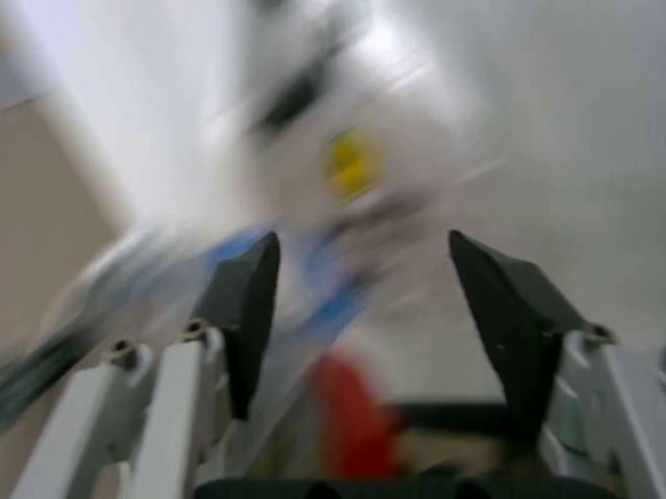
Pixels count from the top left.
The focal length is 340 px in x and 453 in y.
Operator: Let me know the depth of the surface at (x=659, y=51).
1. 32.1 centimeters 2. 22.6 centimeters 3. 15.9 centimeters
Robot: 2.
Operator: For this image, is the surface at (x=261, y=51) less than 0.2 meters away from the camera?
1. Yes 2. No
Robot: 2.
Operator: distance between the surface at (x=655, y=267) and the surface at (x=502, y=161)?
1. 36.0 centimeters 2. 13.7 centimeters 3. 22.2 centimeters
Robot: 2.
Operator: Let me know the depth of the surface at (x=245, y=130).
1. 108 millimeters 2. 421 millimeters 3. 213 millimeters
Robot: 2.
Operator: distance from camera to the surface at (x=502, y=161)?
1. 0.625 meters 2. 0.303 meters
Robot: 2.
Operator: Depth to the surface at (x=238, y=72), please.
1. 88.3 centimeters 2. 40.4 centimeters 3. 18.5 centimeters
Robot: 2.
